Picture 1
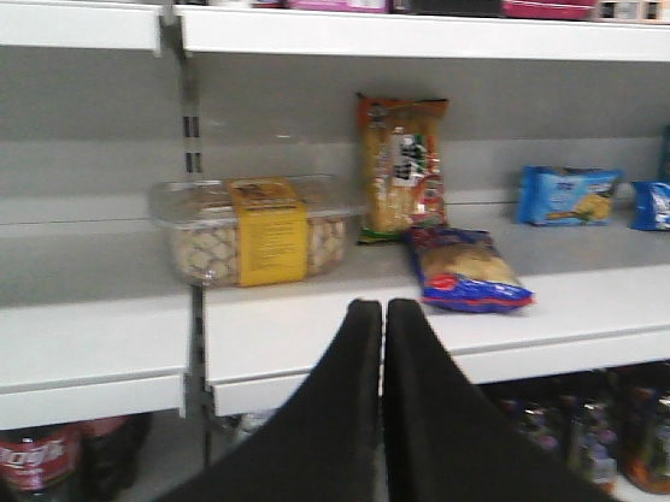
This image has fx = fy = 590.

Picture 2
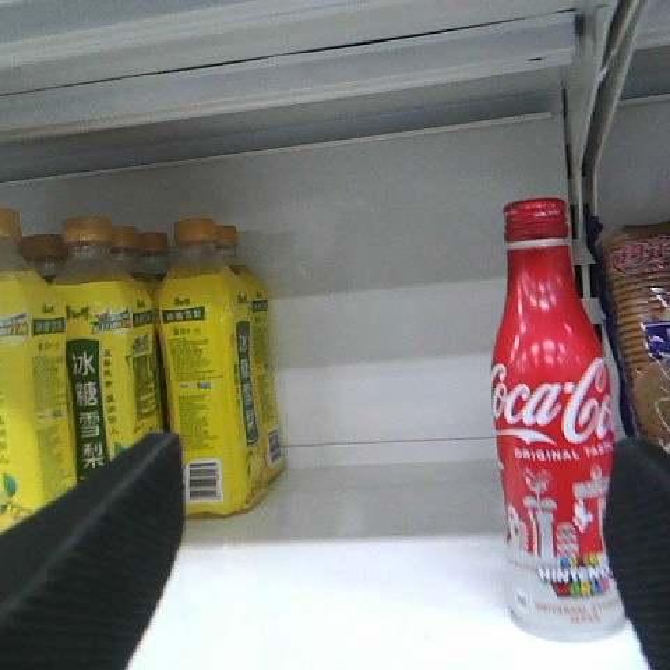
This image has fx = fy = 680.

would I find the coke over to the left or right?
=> right
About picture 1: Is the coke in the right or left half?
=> left
